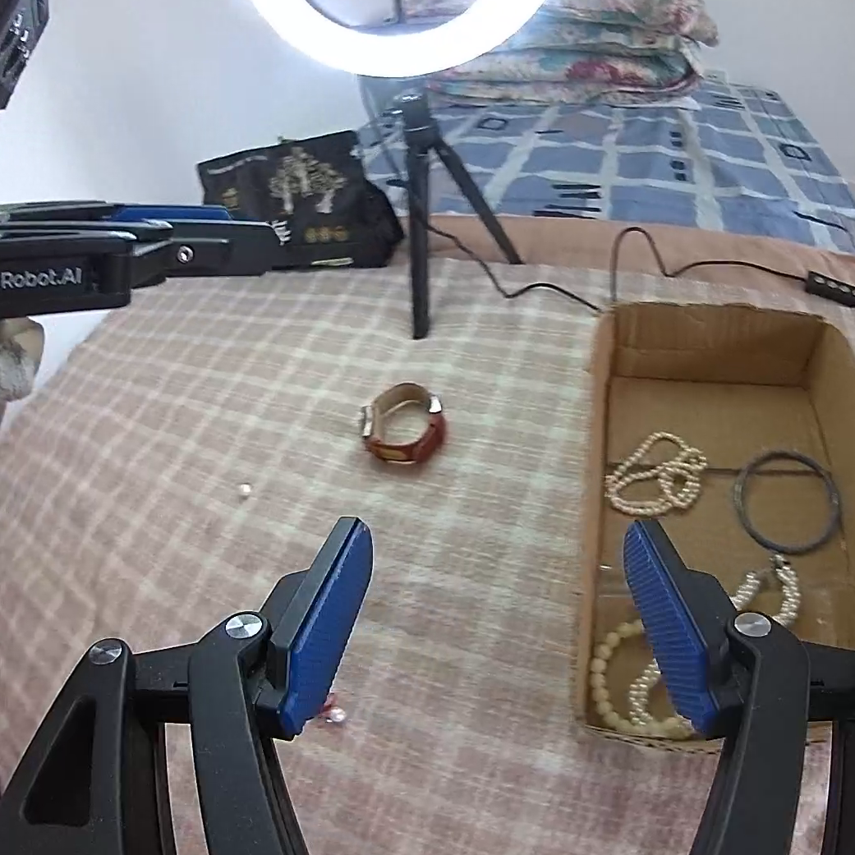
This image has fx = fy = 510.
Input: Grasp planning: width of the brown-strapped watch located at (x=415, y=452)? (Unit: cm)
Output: It measures about 5.8 cm.
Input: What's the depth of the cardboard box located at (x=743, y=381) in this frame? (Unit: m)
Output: It's 0.335 m away.
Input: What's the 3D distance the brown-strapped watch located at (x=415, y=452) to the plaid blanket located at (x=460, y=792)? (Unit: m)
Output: Somewhere around 0.208 m.
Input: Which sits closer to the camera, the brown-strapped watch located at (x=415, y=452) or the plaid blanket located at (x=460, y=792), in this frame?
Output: The plaid blanket is nearer.
